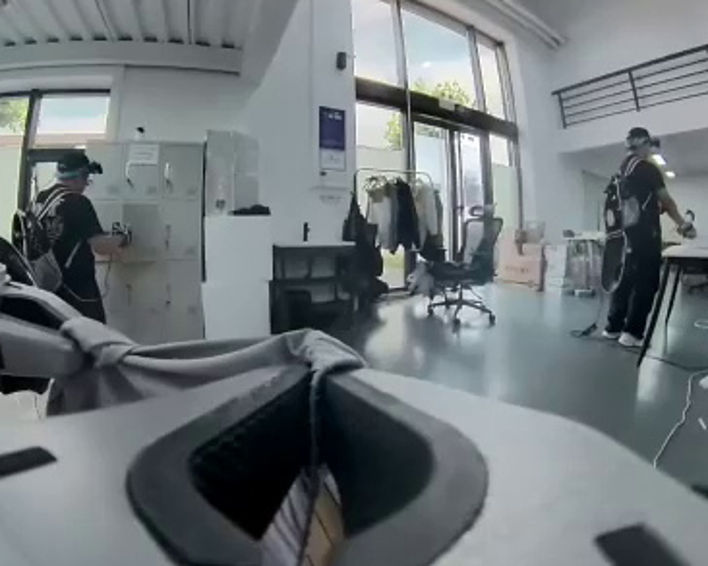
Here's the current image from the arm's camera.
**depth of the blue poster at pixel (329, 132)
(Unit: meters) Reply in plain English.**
The blue poster at pixel (329, 132) sits about 2.7 m away.

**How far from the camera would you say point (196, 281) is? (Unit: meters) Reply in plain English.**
Close to 2.0 m.

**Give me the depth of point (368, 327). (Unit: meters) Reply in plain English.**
Depth: 2.8 m.

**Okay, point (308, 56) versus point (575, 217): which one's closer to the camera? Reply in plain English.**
Point (308, 56) is closer.

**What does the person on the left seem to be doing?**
Working at the lockers

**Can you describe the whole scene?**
This is a bright, white-walled room with tall windows and a shiny grey floor. Two people wearing caps and backpacks stand on opposite sides, one by some lockers and one at a table. Between them are a rack of clothes, a dark shelf and an office chair on wheels.

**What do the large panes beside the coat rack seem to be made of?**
Clear glass

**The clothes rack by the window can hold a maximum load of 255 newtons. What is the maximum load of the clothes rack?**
The clothes rack can hold a maximum load of 255 newtons.

